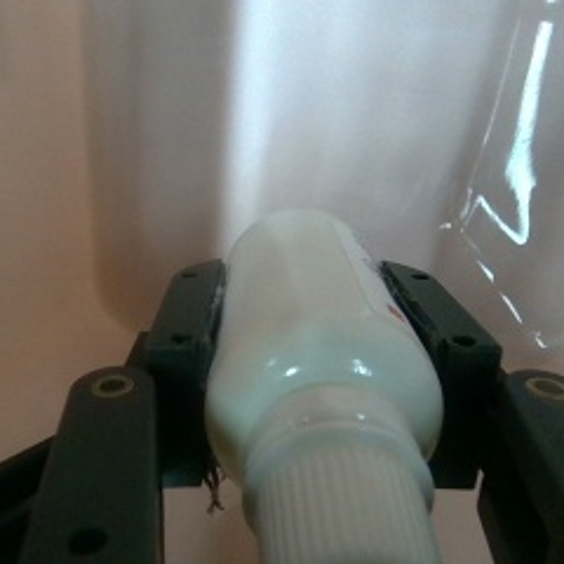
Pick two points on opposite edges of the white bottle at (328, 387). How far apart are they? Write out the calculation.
Real size ≈ 3.2 cm
Opposite edges: (207, 387), (438, 387)
Apparent size = 438 − 207 = 231 px
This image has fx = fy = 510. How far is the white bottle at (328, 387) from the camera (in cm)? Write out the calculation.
Distance = focal length × real size ÷ apparent size = 510 × 3.2 ÷ 231 = 7.1 cm
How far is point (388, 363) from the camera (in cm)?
6.9
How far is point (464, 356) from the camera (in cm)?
7.5
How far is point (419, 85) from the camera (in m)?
0.119
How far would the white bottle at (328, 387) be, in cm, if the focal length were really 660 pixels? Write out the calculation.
Distance = focal length × real size ÷ apparent size = 660 × 3.2 ÷ 231 = 9.1 cm
